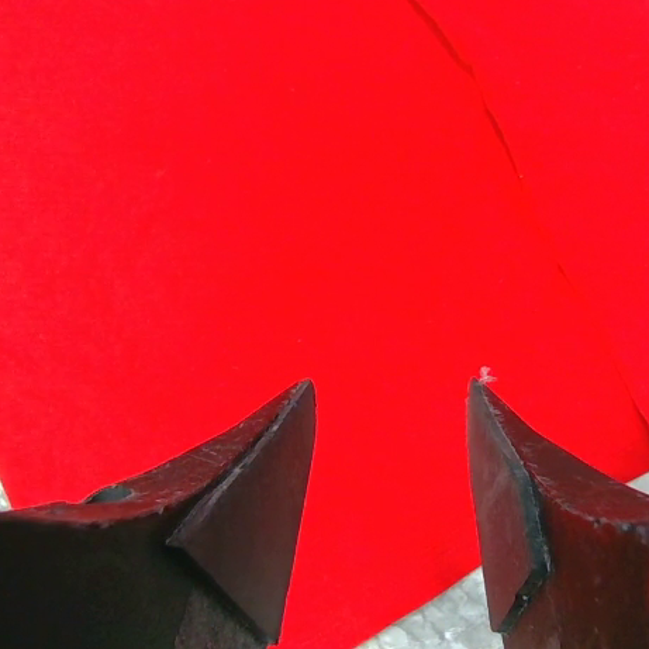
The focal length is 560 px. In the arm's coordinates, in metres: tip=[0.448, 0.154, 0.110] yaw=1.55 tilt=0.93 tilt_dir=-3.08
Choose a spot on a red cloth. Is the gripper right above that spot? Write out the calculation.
Red cloth: at (220, 197)
Going straight down, the gripper lands at: (424, 381)
Offset right in the image ≈ -0.096 m
Offset up in the image ≈ 0.085 m
Image right, in the arm's axes = (cos(yaw), sin(yaw)) = (cos(1.55), sin(1.55)) = (0.021, 1.000)
Image up, in the arm's axes = (-sin(yaw), cos(yaw)) = (-1.000, 0.021)
Move = offset right × image right + offset up × image up = -0.096 × (0.021, 1.000) + 0.085 × (-1.000, 0.021) = (-0.087, -0.094) m
New position = tip + move = (0.448, 0.154) + (-0.087, -0.094) = (0.361, 0.060) m
Distance to move = √((-0.087)² + (-0.094)²) = 0.128 m
Lined up (within 0.02 m)? 0.128 ≥ 0.02, so no
